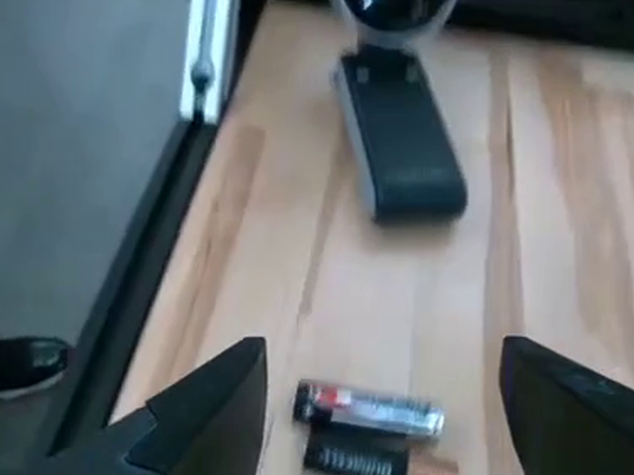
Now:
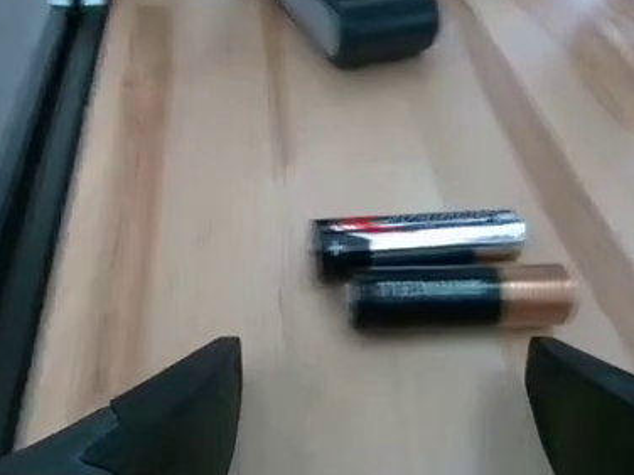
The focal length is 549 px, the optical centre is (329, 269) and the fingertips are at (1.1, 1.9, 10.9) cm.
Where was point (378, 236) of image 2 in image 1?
[337, 410]
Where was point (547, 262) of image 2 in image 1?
[449, 458]
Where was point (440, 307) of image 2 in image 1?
out of view
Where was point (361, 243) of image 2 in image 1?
[324, 412]
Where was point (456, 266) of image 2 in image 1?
[382, 447]
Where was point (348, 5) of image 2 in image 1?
[389, 180]
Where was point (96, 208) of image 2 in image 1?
[165, 327]
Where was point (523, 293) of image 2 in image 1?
out of view
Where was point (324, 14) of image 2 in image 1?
[370, 181]
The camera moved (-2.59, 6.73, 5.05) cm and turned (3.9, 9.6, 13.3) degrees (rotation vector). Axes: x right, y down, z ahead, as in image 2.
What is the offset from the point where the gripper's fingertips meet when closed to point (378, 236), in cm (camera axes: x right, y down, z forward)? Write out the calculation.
In image 1: (337, 410)
Lens distortion: small
Without the rotation = (337, 410) rotated by (-3.9, -9.6, -13.3) degrees = (282, 456)
Disparity in y = 456 - 236 = 220 px
Pixels from centre = 456 - 269 = 187 px
Depth = (focal length × move down - pixels from centre × move ahead) / disparity = (549 × 6.73 - 187 × 5.05) / 220 = (3694.77 - 944.35) / 220 = 2750.42 / 220 = 12.5 cm
Right of the camera = (x - centre x) × depth / focal length = (378 - 329) × 12.5 / 549 = 1.1 cm
Down from the camera = (y - centre y) × depth / focal length = (236 - 269) × 12.5 / 549 = -0.8 cm
Offset = (right, down, depth) - fingertips = (1.1, -0.8, 12.5) - (1.1, 1.9, 10.9) = (0.0, -2.7, 1.6) cm
Between the fingers? no
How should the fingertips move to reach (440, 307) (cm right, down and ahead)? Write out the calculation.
In image 1: out of view, so can't triangulate
Estimated depth ≈ 11.8 cm
Right of the camera = (x - centre x) × depth / focal length = (440 - 329) × 11.8 / 549 = 2.4 cm
Down from the camera = (y - centre y) × depth / focal length = (307 - 269) × 11.8 / 549 = 0.8 cm
Offset = (right, down, depth) - fingertips = (2.4, 0.8, 11.8) - (1.1, 1.9, 10.9) = (1.3, -1.1, 0.9) cm
Between the fingers? maybe
